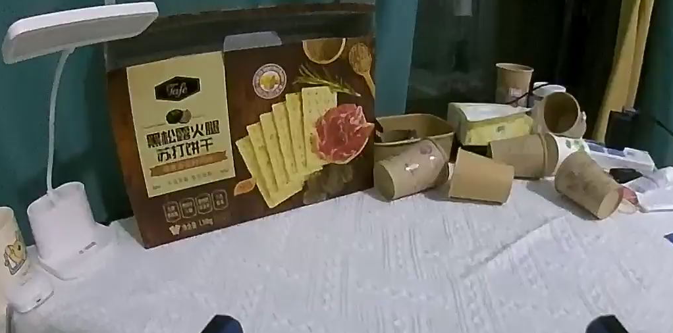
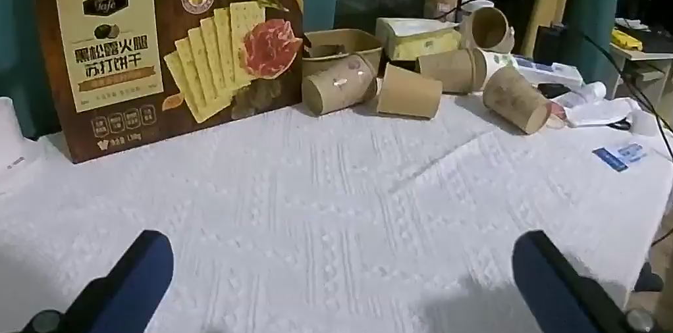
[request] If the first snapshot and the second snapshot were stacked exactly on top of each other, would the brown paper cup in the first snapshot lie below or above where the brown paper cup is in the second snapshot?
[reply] Below.
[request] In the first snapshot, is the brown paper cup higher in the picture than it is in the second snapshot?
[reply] No.
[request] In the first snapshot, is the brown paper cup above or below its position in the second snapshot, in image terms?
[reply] Below.
